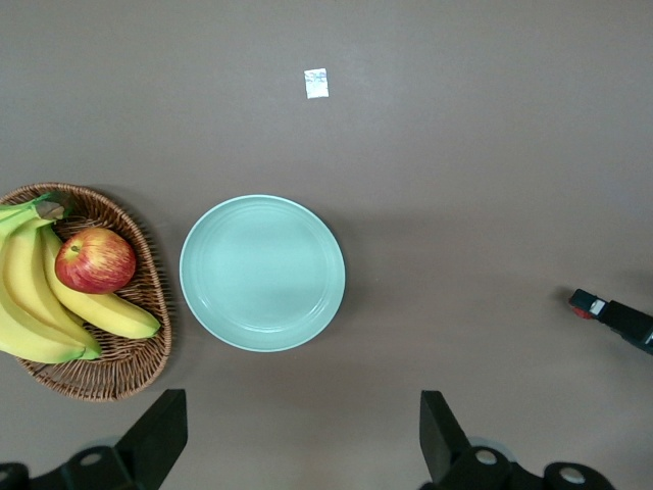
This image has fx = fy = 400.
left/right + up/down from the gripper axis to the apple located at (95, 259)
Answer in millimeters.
Left: 241 mm; up: 29 mm
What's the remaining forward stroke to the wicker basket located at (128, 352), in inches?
About 13.7 in
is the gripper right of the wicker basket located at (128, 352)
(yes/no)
Yes
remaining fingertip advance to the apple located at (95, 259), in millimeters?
About 258 mm
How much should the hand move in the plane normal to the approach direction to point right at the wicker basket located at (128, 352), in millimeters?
Left: 257 mm; down: 105 mm
